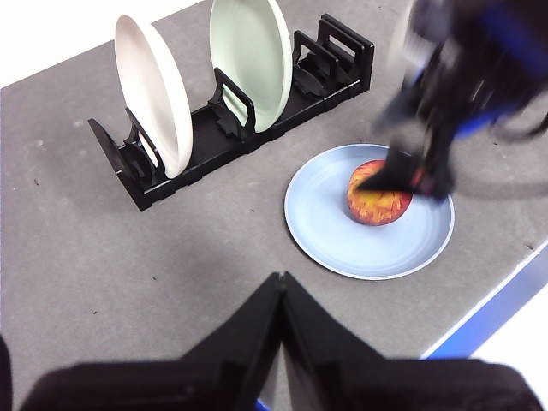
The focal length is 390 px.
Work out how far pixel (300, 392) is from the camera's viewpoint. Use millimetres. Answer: 89mm
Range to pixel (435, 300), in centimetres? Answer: 41.8cm
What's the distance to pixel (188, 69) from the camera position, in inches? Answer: 27.3in
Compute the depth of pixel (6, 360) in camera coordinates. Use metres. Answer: 0.420m
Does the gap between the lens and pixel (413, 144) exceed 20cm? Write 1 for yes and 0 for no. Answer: 1
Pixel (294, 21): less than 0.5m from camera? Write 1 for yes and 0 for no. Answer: 0
